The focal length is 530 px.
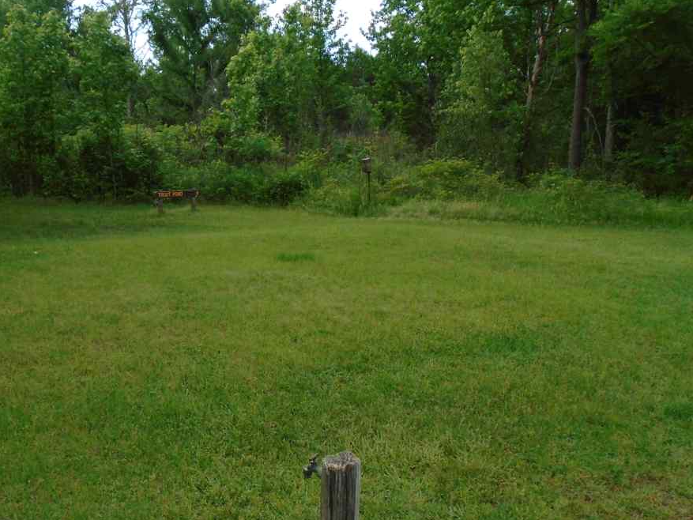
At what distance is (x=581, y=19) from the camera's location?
670 inches

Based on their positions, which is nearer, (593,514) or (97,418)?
(593,514)

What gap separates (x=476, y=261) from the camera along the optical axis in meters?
8.35

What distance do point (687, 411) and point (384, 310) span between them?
9.20 feet

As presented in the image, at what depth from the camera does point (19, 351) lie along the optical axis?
4379 mm

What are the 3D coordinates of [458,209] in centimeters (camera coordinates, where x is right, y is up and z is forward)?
(290, 129, 1435)

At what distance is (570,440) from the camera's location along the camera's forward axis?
340 centimetres

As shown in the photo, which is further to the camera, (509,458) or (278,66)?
(278,66)

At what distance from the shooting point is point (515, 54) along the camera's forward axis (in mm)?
23319

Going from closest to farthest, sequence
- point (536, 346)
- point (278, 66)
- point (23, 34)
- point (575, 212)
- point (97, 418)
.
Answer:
point (97, 418) → point (536, 346) → point (575, 212) → point (23, 34) → point (278, 66)

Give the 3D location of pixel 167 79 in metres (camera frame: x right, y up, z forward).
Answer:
(-10.47, 10.47, 30.49)

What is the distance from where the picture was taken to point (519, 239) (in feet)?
34.8

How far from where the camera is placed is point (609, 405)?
3.82 metres

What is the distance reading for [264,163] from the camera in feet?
69.4

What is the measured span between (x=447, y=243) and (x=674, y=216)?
20.1 ft

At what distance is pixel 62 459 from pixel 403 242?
7745 mm

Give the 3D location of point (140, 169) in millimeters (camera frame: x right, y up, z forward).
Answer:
(-7365, 3219, 18426)

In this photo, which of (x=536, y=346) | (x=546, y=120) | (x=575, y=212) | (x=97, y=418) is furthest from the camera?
(x=546, y=120)

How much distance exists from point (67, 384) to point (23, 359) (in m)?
0.75

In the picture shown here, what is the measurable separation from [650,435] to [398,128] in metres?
25.3

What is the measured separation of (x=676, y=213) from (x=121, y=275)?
39.2 feet

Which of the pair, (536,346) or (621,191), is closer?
(536,346)

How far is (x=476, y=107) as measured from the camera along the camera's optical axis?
1941 centimetres
